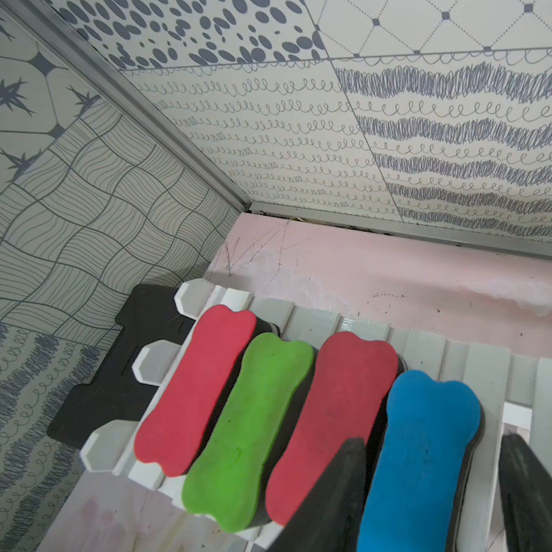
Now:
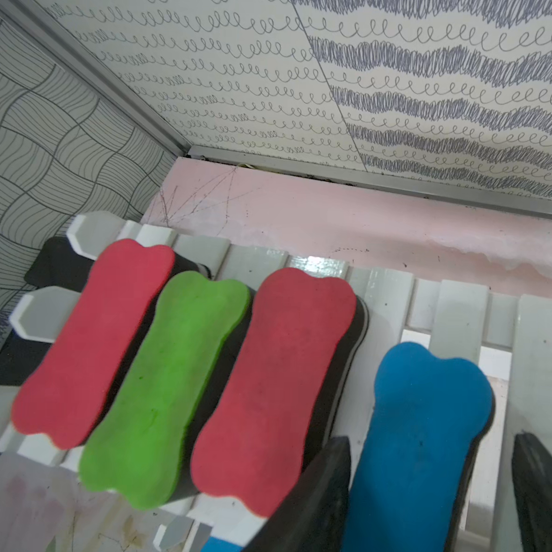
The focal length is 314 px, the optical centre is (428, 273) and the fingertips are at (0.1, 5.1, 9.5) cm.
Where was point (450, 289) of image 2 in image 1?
[477, 350]
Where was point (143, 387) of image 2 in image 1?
[231, 429]
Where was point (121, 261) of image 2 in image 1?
[216, 323]
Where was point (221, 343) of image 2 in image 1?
[291, 394]
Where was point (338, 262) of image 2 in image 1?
[381, 323]
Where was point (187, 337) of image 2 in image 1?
[265, 388]
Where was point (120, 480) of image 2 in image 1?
[212, 506]
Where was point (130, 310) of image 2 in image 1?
[222, 364]
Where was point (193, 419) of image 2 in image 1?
[268, 458]
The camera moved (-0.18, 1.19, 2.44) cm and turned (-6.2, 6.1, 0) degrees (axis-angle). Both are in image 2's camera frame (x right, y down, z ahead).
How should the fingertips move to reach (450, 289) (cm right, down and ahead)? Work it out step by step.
Match in image 1: (477, 350)
Lens distortion: small, but non-square pixels can throw off triangulation
Depth by eye ≈ 12.8 cm
Right of the camera = (x − centre x) × depth / focal length = (450 − 428) × 12.8 / 314 = 0.9 cm
Down from the camera = (y − centre y) × depth / focal length = (289 − 273) × 12.8 / 314 = 0.7 cm
From the fingertips = (right, down, depth) − fingertips = (0.9, 0.7, 12.8) − (0.1, 5.1, 9.5) = (0.8, -4.4, 3.3) cm
Between the fingers? no
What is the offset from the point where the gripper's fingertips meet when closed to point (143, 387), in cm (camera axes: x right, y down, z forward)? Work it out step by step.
Match in image 1: (231, 429)
Lens distortion: small
Without the rotation = (231, 429) rotated by (6.2, -6.1, 0) degrees = (192, 398)
Parallax in x = 192 − 143 = 49 px
Pixels from centre = 192 − 428 = -236 px
Depth = (focal length × move right − pixels from centre × move ahead) / parallax = (314 × (-0.18) − (-236) × 2.44) / 49 = (-56.52 − (-575.84)) / 49 = 519.32 / 49 = 10.6 cm
Right of the camera ≈ -9.7 cm
Down from the camera ≈ 3.6 cm
From the fingertips = (right, down, depth) − fingertips = (-9.7, 3.6, 10.6) − (0.1, 5.1, 9.5) = (-9.8, -1.5, 1.1) cm
Between the fingers? no
